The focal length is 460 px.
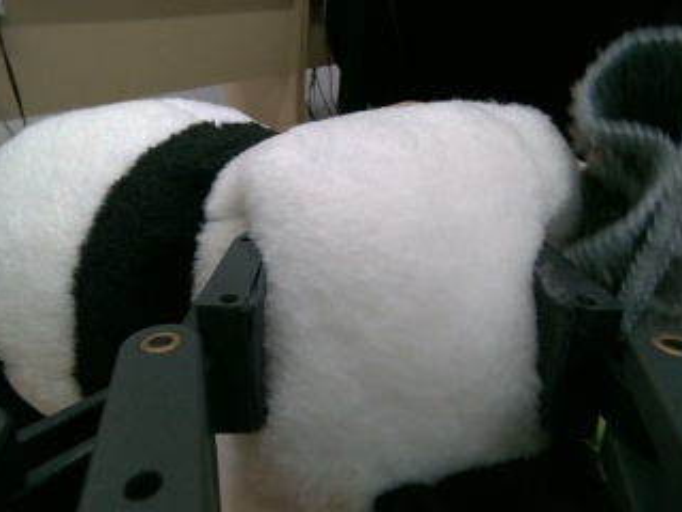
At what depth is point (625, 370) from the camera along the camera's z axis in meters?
0.066

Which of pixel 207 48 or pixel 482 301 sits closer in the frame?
pixel 482 301

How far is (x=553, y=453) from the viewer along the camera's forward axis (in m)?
0.081

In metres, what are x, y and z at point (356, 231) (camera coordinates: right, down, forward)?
(0.003, -0.004, 0.077)

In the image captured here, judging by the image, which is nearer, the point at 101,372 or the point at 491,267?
the point at 491,267

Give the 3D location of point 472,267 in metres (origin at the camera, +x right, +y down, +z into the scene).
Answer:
(0.022, 0.002, 0.079)

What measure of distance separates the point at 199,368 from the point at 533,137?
0.248 ft

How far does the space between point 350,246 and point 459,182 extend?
0.023 m

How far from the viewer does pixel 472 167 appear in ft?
0.275

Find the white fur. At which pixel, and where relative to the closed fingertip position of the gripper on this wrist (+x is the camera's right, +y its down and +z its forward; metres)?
(388, 265), offset (-0.001, -0.006, -0.038)

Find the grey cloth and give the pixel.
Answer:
[676, 161]

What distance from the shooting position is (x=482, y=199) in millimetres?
83

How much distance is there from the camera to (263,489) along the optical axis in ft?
0.269

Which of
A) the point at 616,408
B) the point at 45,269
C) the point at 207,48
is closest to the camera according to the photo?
the point at 616,408

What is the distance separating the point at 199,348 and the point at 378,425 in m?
0.032

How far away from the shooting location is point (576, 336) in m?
0.071

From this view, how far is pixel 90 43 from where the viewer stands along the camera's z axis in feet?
4.438

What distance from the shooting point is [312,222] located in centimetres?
8.0

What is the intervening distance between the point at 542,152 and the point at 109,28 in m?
1.614
